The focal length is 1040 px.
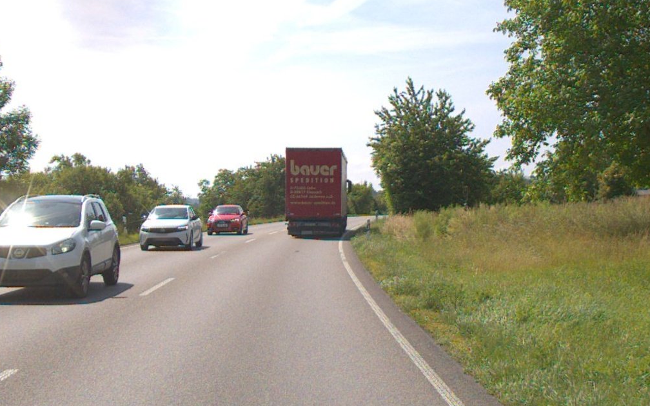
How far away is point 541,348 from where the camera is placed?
9.41 m

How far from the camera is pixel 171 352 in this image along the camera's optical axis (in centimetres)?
1082

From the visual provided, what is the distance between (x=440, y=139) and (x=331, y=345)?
58.0 m

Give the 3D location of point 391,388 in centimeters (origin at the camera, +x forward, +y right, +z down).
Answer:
(886, 57, 150)

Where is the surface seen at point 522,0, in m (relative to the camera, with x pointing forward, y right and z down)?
(30.36, 5.72, -5.60)

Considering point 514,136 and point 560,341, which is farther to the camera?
point 514,136

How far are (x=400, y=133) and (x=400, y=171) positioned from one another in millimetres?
2566

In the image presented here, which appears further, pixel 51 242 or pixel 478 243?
pixel 478 243

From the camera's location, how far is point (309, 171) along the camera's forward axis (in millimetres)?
46545

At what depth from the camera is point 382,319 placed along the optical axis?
14254 mm

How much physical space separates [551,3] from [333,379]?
1964cm

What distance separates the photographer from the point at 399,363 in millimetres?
10273

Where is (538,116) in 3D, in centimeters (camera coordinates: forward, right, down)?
(2567, 523, -203)

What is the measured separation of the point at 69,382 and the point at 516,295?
26.7ft

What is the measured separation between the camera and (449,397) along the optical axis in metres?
8.51

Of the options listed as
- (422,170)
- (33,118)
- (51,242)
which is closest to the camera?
(51,242)

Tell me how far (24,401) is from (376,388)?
2.89m

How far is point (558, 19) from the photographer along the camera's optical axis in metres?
28.4

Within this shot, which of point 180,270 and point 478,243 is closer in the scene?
point 180,270

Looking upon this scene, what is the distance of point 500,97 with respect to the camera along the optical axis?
3242cm

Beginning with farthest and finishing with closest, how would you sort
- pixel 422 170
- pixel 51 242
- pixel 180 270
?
1. pixel 422 170
2. pixel 180 270
3. pixel 51 242

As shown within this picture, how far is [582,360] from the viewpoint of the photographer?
29.3ft

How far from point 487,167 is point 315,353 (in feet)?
199
